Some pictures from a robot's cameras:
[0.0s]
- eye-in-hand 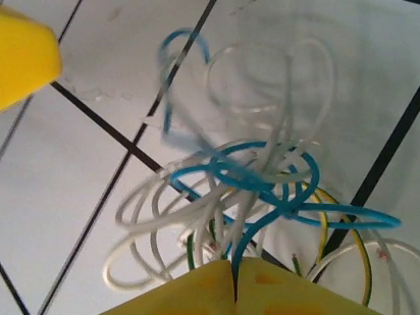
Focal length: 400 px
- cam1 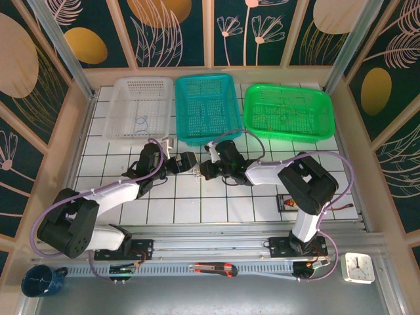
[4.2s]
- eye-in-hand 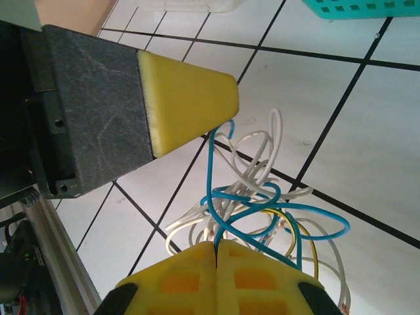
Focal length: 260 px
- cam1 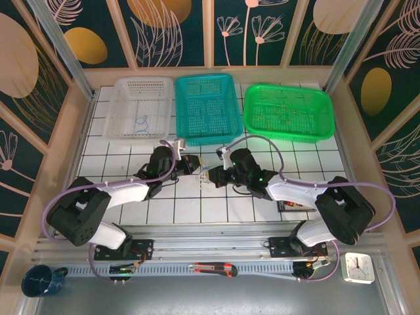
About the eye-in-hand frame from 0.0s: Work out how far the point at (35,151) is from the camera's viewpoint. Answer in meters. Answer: ~0.23 metres.
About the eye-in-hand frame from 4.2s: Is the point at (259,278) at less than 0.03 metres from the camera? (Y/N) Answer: N.
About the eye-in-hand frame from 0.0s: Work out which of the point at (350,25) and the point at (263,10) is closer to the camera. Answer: The point at (350,25).
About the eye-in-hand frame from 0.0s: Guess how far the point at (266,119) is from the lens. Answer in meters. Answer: ~0.15 metres.
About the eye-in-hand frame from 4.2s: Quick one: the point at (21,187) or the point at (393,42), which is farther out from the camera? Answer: The point at (393,42).
